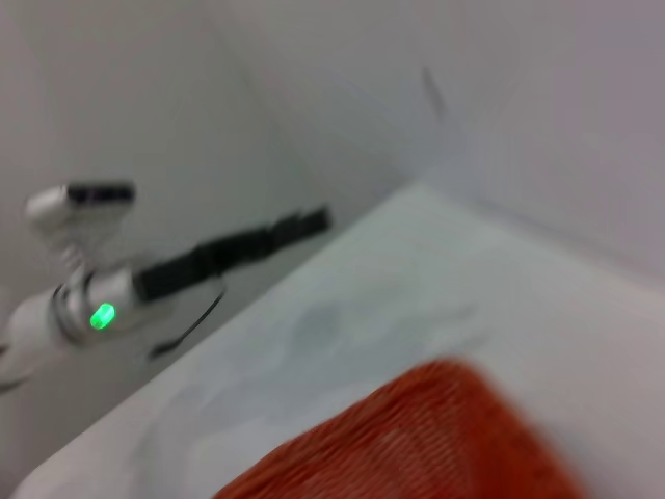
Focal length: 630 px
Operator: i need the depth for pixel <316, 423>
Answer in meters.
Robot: 0.67 m.
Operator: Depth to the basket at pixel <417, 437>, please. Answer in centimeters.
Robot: 47 cm.
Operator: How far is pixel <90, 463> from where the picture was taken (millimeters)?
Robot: 809 mm.
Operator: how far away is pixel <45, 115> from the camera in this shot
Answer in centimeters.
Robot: 112 cm.
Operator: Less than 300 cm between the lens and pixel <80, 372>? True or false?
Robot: True.
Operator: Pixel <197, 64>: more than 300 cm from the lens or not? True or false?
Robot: False.
